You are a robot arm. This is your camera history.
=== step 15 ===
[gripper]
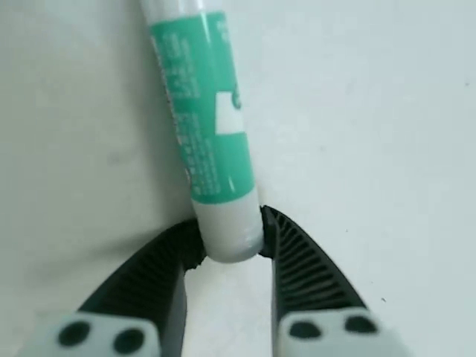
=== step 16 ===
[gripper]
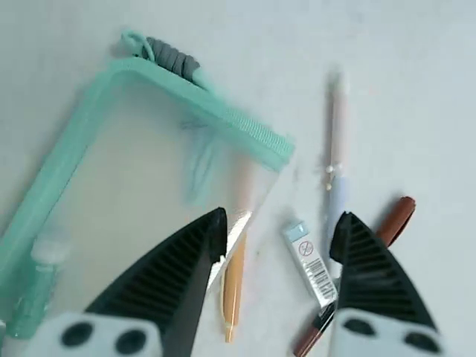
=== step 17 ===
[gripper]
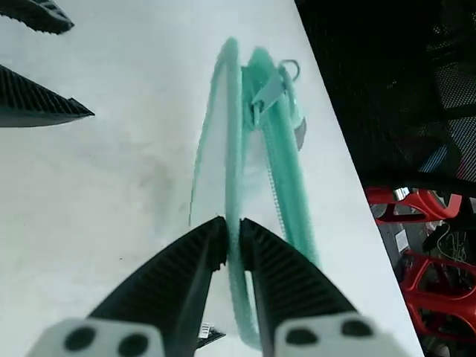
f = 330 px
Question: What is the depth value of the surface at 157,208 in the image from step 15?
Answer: about 5.5 in

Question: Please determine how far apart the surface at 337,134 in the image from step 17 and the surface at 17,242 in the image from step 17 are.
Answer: about 16.3 in

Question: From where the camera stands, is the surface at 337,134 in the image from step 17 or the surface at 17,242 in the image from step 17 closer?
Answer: the surface at 17,242 in the image from step 17

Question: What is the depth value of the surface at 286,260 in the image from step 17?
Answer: about 4.2 in

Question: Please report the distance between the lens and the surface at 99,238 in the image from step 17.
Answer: about 12.2 in

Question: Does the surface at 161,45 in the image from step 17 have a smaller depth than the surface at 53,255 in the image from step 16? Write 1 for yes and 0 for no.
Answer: 0

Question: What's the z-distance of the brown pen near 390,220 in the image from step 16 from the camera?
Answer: about 9.8 in

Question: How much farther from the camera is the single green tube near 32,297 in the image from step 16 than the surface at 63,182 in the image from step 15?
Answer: 3.5 in

